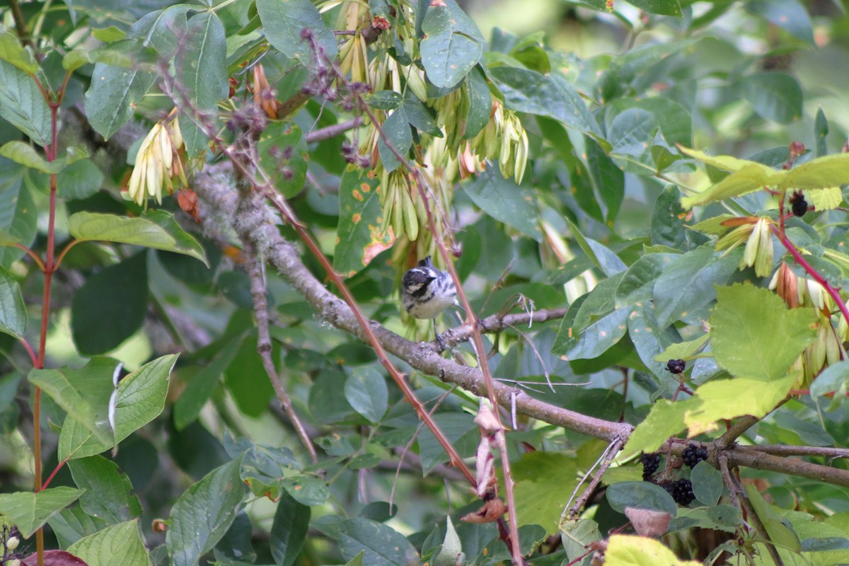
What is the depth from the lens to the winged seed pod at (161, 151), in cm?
621.9
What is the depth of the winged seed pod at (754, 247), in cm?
607.1
